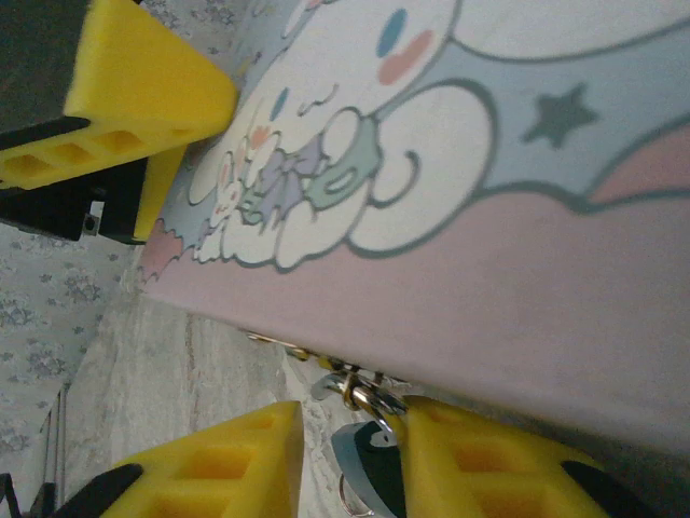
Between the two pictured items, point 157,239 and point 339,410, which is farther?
point 339,410

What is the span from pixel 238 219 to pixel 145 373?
311 mm

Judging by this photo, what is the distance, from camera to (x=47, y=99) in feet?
0.30

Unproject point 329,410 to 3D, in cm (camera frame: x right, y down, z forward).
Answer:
(-0.6, 5.5, 15.2)

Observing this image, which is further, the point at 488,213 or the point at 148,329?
the point at 148,329

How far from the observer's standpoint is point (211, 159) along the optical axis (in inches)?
4.18

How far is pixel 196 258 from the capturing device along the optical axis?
0.08m

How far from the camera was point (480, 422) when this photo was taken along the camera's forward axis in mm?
77

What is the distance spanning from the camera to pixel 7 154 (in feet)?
0.33

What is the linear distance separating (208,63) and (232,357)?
15.8 centimetres

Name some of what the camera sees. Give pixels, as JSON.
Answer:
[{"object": "padlock", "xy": [377, 467]}, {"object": "small metal ring", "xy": [358, 392]}]

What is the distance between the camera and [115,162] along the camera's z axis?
0.373 feet

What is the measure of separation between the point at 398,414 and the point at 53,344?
0.67 metres

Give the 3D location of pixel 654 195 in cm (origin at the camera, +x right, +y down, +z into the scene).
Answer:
(1.8, -0.4, 2.4)

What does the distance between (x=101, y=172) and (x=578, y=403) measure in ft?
0.64

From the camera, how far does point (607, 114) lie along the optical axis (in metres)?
0.03

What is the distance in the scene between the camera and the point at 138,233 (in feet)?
0.55

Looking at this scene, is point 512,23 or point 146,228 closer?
point 512,23
